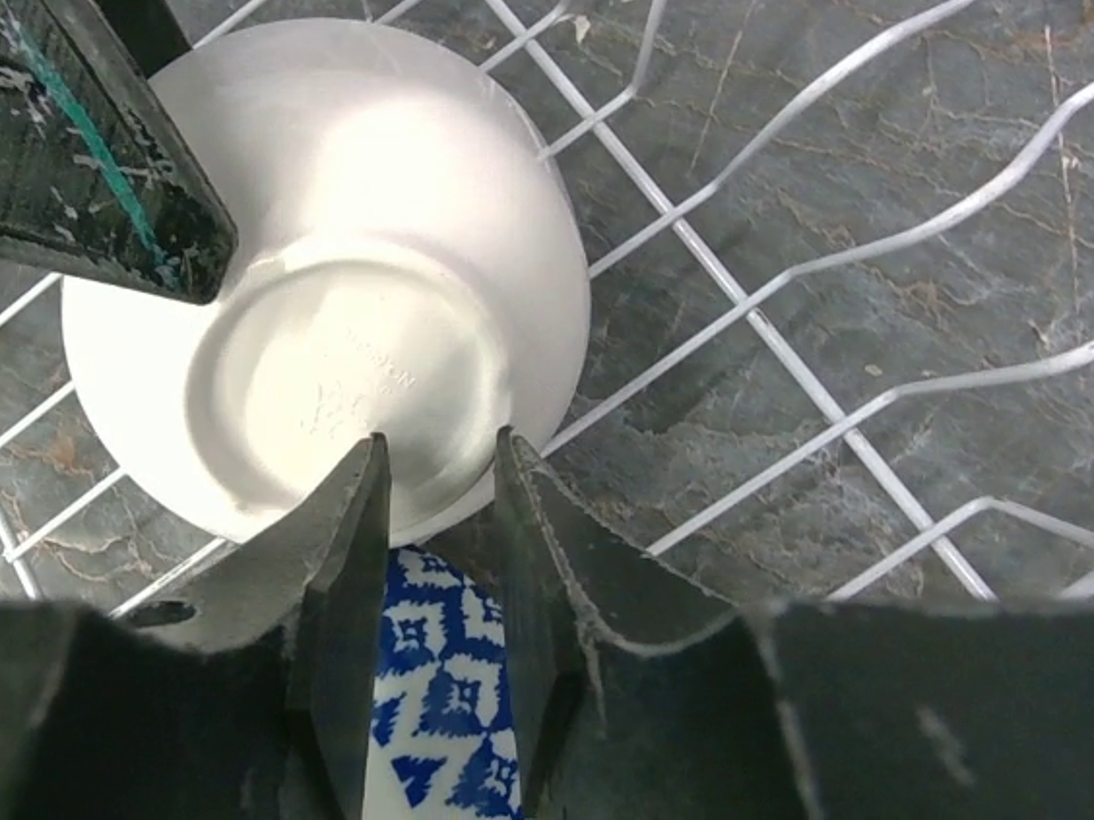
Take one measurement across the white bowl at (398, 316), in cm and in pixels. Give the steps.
Actual size ≈ 9.9 cm
Edge pixels: (232, 537), (443, 50)
Size in the image = √((443 - 232)² + (537 - 50)²) = 531 px
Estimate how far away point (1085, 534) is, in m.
0.184
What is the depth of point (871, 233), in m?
0.209
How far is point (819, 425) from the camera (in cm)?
20.3
